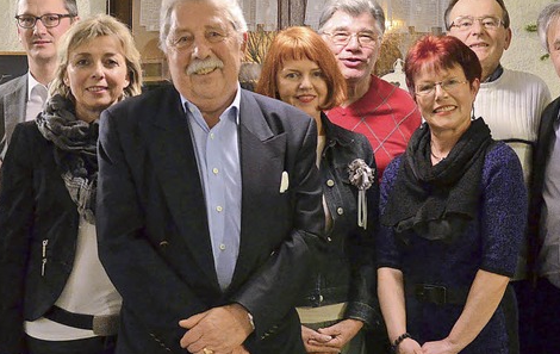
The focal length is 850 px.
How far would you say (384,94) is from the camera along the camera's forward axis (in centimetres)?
296

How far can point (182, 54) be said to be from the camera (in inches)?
83.4

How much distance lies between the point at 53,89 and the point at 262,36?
3078mm

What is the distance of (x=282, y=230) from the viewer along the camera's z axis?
2.10 m

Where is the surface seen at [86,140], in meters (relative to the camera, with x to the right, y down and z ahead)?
(-0.53, -0.10, 2.31)

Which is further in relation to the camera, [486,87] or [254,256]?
[486,87]

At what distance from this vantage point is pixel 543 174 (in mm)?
2801

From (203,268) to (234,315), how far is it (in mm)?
133

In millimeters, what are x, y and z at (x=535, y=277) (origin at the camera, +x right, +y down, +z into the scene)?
(847, 332, 2826)

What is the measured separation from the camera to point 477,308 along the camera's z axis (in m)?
2.36

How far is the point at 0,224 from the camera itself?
7.49ft

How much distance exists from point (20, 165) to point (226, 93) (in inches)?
24.4

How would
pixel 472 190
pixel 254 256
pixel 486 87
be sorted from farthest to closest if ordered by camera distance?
pixel 486 87 > pixel 472 190 > pixel 254 256

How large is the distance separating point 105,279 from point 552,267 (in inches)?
56.2

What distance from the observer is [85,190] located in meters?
2.24

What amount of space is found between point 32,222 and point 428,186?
1124mm

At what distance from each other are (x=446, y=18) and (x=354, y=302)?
4.18 feet

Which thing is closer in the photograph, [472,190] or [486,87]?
[472,190]

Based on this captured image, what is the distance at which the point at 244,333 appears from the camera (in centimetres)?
198

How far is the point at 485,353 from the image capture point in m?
2.41

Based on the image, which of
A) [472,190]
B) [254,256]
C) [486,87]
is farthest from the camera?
[486,87]

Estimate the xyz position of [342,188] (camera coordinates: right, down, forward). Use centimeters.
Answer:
(18, 4, 251)

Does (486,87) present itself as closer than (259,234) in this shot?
No
